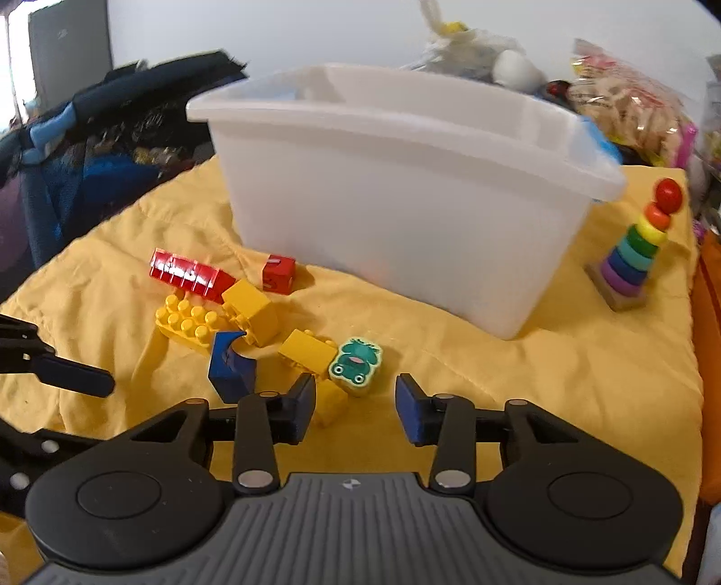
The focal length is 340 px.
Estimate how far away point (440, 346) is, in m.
0.203
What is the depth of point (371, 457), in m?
0.159
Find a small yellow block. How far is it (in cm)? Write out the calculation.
Location: (246, 305)
Edges: (232, 285), (271, 338)
Span in pixels = √((271 - 232)² + (338 - 285)²) = 66 px
Actual span ≈ 4.1 cm
Distance from the camera = focal length × actual span / span in pixels = 340 × 4.1 / 66 = 21.1 cm
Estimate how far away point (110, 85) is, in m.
0.314
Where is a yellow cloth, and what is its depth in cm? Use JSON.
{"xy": [622, 376], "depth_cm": 17.9}
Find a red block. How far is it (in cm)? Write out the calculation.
Location: (279, 271)
Edges: (275, 292), (281, 256)
Span in pixels = √((281 - 275)² + (292 - 256)²) = 36 px
Actual span ≈ 2.6 cm
Distance from the camera = focal length × actual span / span in pixels = 340 × 2.6 / 36 = 24.6 cm
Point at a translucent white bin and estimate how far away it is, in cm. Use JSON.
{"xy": [449, 191], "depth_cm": 15.4}
